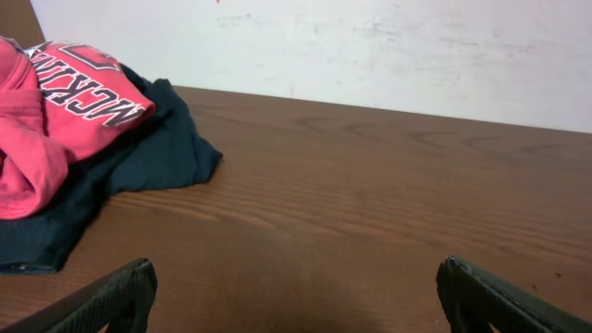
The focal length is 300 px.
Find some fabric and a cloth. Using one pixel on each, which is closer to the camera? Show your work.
Fabric: at (33, 165), depth ~ 25.0 cm
Cloth: at (159, 157), depth ~ 35.2 cm
Compare the depths: 25.0 < 35.2
Closer: fabric
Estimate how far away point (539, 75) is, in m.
0.541
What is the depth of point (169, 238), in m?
0.298
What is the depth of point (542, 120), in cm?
58.6
